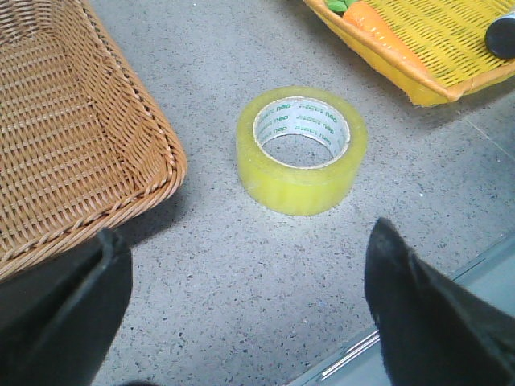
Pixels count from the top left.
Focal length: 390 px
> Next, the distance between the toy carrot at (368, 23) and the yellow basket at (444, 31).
About 11.6 cm apart.
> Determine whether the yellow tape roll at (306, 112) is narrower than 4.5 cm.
nope
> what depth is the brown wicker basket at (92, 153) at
About 35.0 cm from the camera.
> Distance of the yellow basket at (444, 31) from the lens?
That's 48.0 cm.
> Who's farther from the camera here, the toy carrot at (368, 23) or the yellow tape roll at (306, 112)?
Farther: the toy carrot
